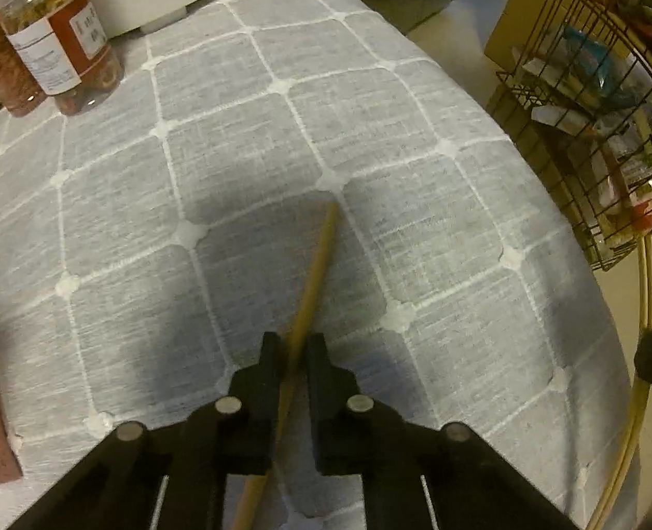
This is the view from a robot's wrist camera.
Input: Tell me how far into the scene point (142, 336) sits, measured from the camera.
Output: approximately 11.9 cm
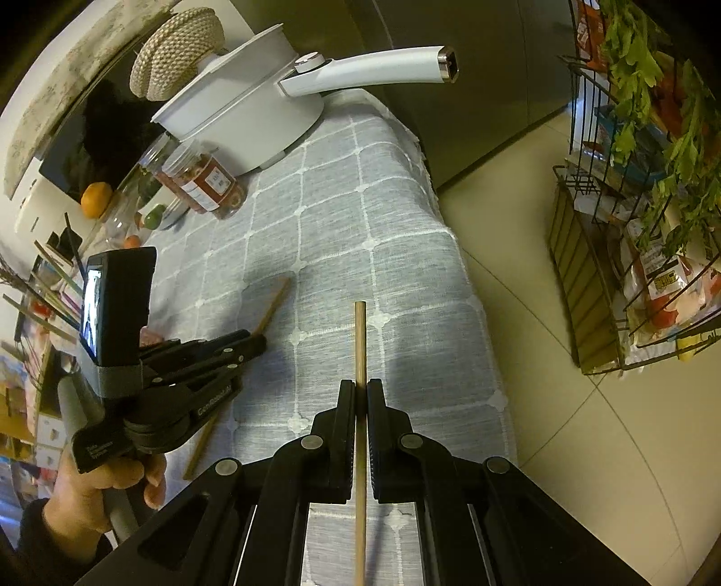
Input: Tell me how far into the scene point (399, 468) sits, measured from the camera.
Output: approximately 7.1 cm
